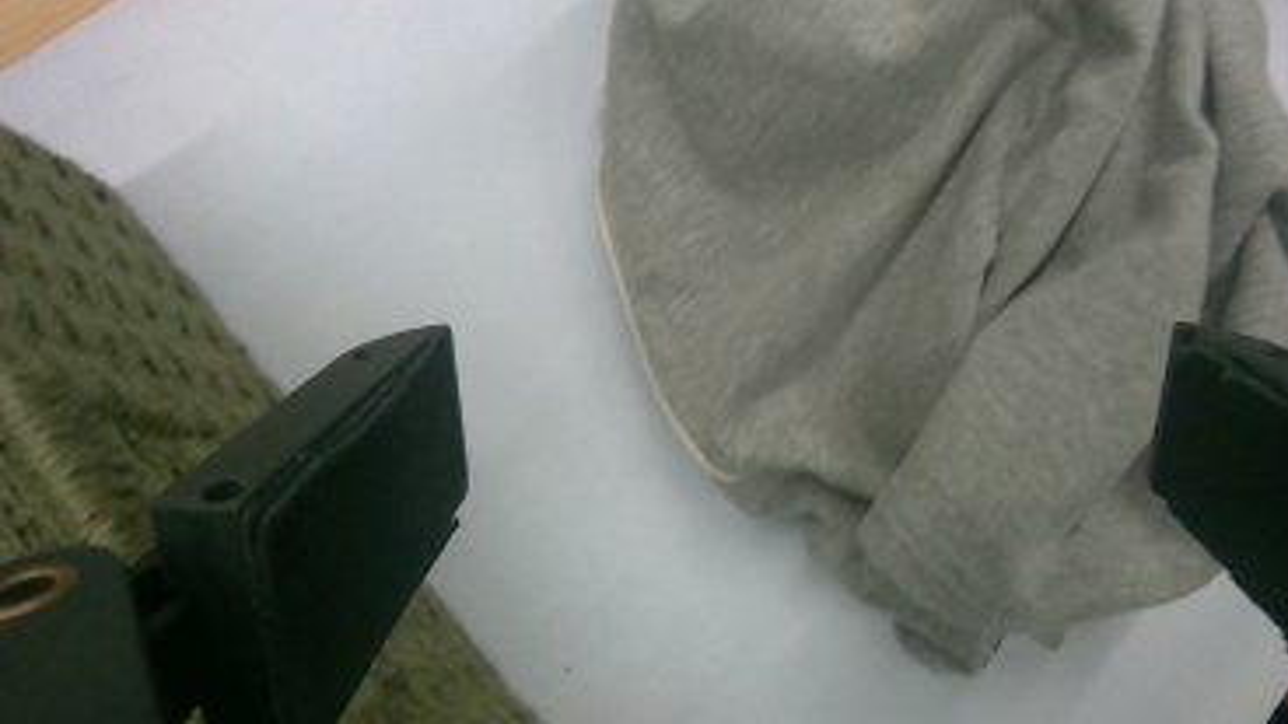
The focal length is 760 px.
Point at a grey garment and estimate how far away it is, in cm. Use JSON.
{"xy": [960, 169], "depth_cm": 21.1}
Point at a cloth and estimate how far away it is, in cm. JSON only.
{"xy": [131, 382], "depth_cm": 18.0}
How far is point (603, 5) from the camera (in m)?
0.318
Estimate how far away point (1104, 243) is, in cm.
18.8
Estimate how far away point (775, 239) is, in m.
0.231
